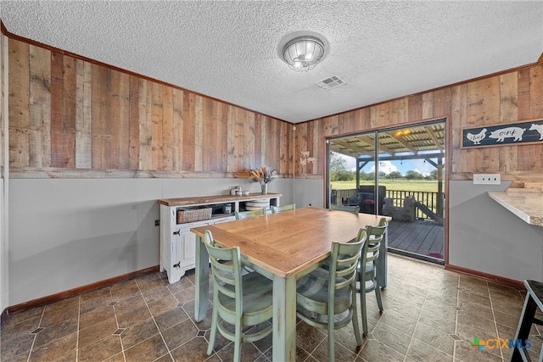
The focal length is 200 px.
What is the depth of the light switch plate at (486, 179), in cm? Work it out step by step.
Edge pixels: (472, 179), (500, 179)
Real span: about 35.1 cm
Apparent span = 500 - 472 = 28 px
Depth = focal length * real span / apparent span = 200 * 35.1 / 28 = 250.7 cm
